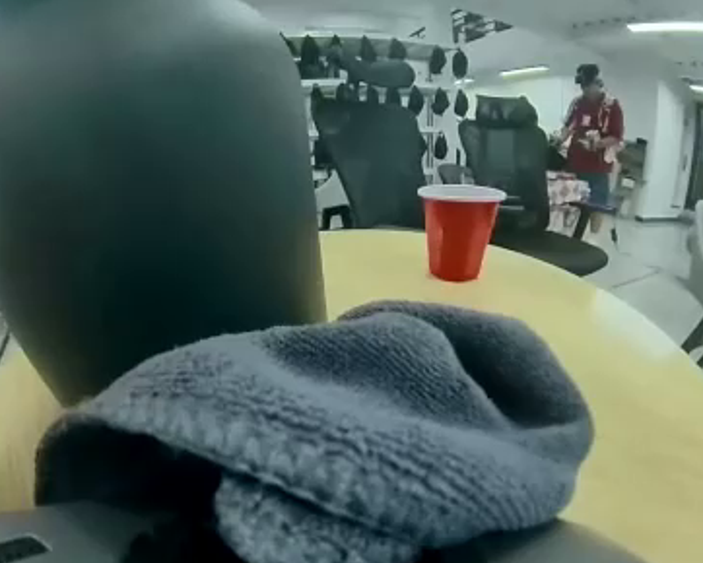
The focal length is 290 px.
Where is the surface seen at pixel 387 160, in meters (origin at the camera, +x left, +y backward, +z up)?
(-0.136, -1.050, 0.444)

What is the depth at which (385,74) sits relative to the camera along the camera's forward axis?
942mm

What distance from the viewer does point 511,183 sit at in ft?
4.693

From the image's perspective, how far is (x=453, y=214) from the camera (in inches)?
9.67

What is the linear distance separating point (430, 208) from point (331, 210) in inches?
36.14

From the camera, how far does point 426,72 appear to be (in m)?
2.628

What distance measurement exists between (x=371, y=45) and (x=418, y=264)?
2882 millimetres

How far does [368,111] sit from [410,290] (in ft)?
3.190

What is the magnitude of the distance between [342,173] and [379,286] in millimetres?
738

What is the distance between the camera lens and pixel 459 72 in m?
2.630

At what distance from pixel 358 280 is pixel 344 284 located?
16 mm

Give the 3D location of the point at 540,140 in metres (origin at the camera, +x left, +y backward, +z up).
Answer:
(-1.033, -1.419, 0.774)

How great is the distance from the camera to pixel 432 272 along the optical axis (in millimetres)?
287

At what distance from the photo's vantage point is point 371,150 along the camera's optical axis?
1.003 meters

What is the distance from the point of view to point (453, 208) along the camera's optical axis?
243 mm

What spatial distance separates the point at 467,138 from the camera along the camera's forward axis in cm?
140.4

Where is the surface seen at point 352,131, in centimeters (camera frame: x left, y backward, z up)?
(-1.1, -94.8, 50.9)
